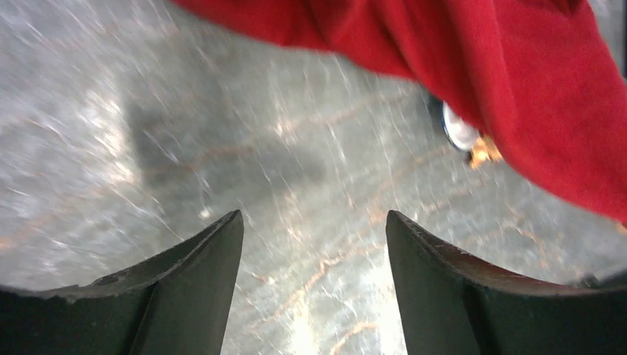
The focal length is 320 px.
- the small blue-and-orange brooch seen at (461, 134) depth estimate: 190 millimeters
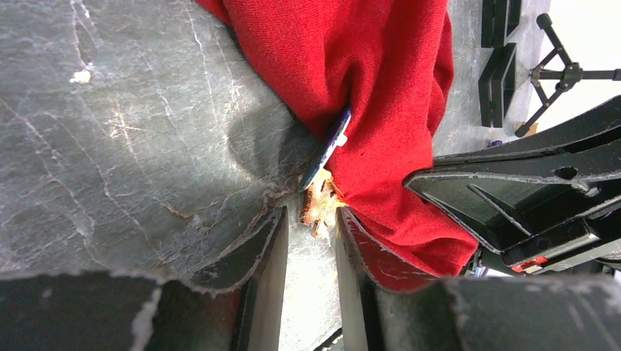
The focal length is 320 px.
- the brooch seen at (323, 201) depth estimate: 162 millimeters
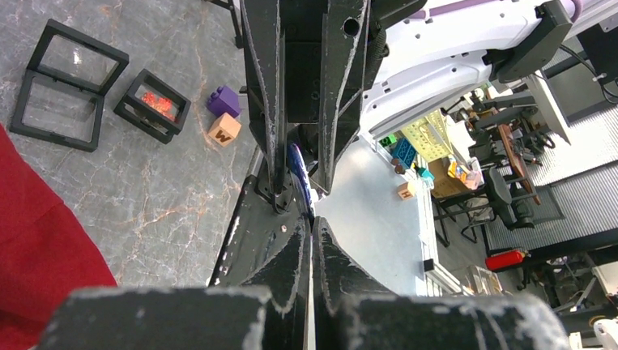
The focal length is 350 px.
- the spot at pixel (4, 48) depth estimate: 345 millimeters
